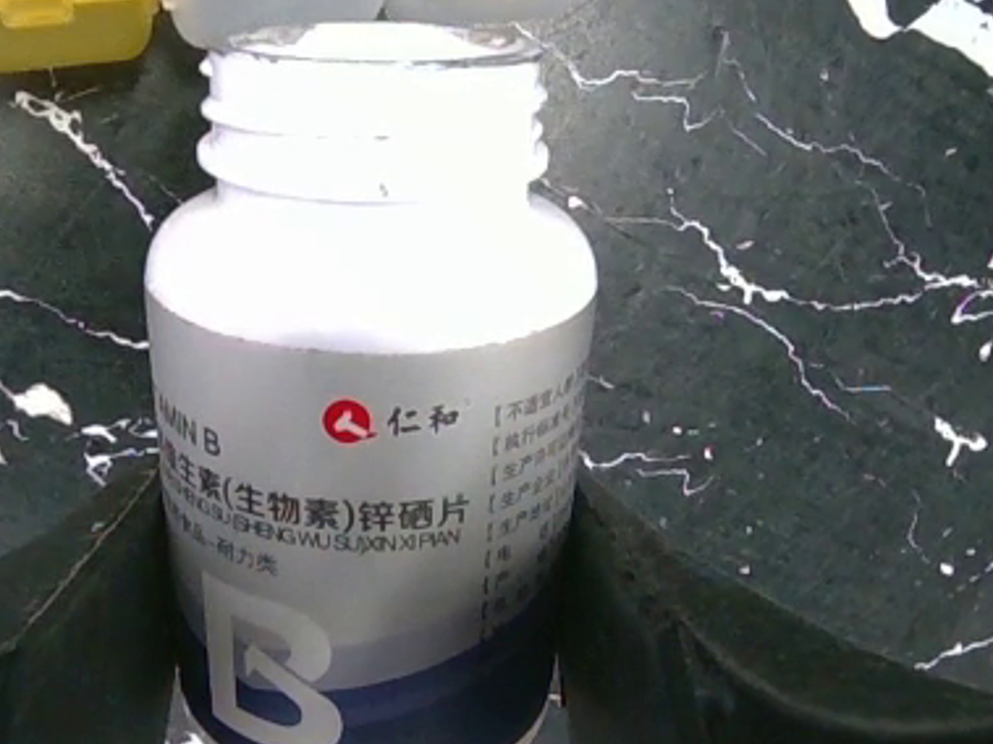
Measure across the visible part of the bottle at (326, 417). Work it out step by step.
Actual size ≈ 4.5 cm
Endpoints: (158, 417), (580, 417)
Apparent size = 580 − 158 = 422 px
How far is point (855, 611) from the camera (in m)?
0.223
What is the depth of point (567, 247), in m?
0.108
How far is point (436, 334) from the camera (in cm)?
9.6
